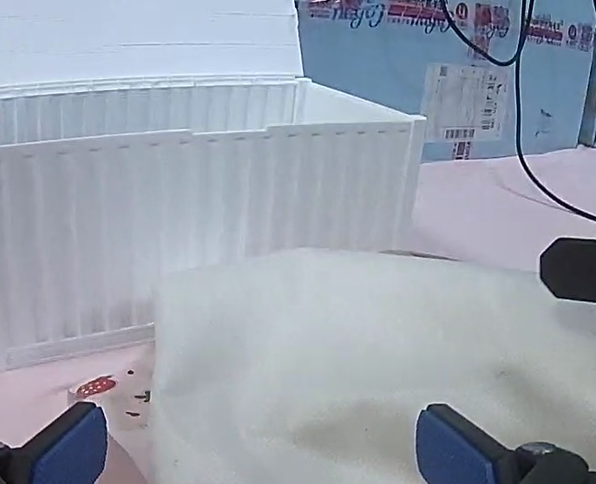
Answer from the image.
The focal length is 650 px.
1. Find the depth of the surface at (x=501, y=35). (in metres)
0.593 metres
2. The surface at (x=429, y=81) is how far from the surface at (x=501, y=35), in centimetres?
10.6 centimetres
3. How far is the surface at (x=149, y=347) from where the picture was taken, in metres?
0.282 metres
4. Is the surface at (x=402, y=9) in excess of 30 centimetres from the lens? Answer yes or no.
Yes
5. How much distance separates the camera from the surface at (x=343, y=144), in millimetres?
297 millimetres
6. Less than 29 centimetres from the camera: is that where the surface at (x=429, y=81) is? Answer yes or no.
No
